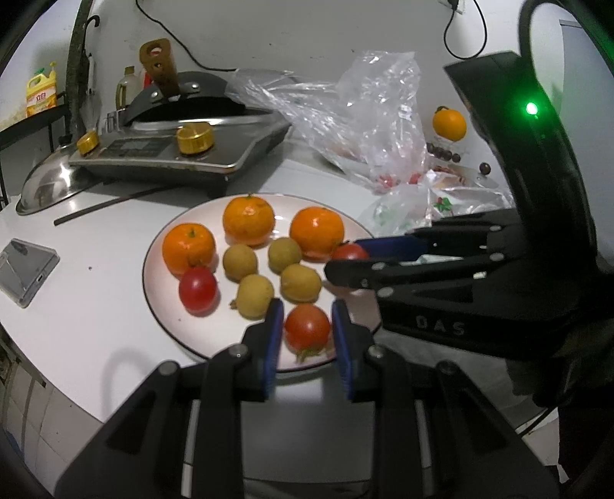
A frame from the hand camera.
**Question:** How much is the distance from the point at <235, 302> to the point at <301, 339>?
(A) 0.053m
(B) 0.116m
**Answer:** A

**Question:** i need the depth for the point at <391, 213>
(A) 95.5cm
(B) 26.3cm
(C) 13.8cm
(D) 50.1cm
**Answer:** B

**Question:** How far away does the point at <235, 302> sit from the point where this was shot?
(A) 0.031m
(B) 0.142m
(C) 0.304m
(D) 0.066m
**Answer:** B

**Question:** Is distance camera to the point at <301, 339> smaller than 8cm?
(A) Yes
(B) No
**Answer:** B

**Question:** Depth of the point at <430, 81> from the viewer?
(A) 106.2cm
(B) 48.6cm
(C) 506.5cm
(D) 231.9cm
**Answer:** B

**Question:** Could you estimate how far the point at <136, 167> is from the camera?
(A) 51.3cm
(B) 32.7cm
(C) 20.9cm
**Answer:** C

